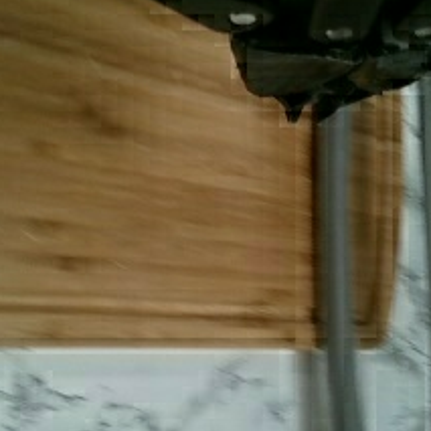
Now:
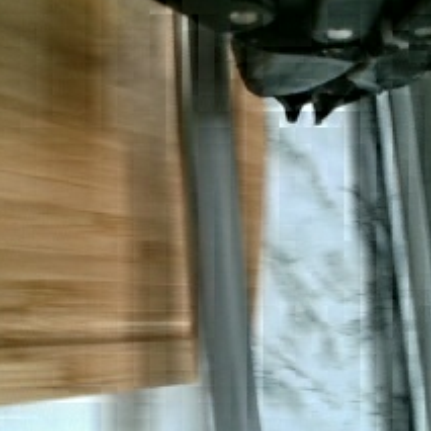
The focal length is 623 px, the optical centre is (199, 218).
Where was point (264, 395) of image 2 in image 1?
[395, 364]
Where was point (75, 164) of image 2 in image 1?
[292, 225]
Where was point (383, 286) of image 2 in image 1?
out of view
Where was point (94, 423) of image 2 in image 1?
[295, 366]
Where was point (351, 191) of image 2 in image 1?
out of view
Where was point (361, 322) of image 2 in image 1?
out of view
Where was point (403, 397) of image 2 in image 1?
out of view
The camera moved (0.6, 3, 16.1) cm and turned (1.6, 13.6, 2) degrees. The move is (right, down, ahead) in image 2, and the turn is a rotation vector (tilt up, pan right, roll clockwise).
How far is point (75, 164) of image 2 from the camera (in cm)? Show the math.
Same point in image 1: (292, 225)
Lens distortion: small
Corrected for the turn = (292, 225) rotated by (-1.6, -13.6, -2) degrees = (144, 242)
Shift in y = 242 − 164 = 78 px
Pixels from centre = 242 − 218 = 24 px
Depth = (focal length × move down − pixels from centre × move ahead) ÷ shift = (623 × 3 − 24 × 16.1) ÷ 78 = (1869 − 386.4) ÷ 78 = 1482.6 ÷ 78 = 19.0 cm
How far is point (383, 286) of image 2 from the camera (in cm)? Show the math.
Same point in image 1: out of view, so can't triangulate
Depth by eye ≈ 34.7 cm
